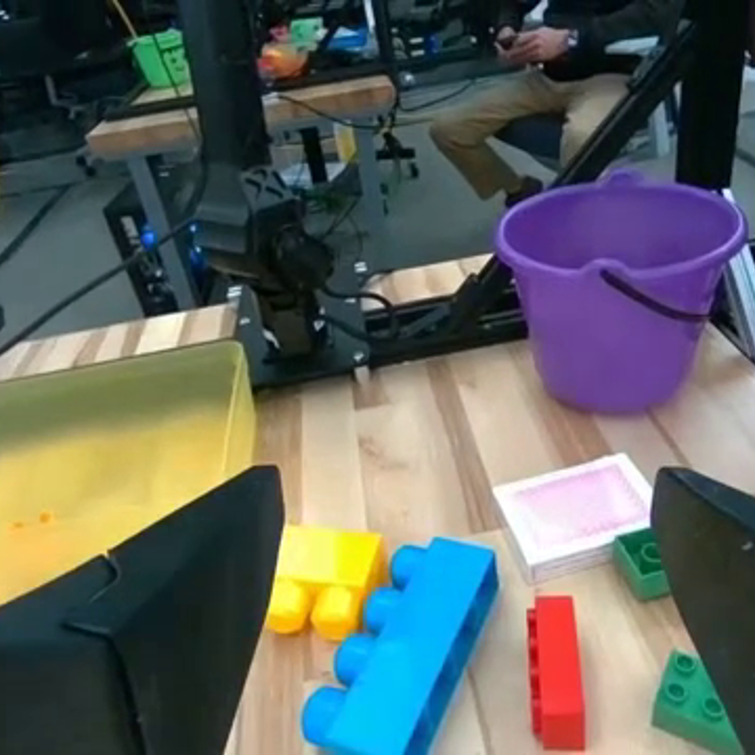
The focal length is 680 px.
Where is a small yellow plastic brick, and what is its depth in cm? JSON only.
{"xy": [332, 558], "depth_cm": 39.5}
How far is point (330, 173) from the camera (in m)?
3.333
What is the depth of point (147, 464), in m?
0.541
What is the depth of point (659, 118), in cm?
55.8
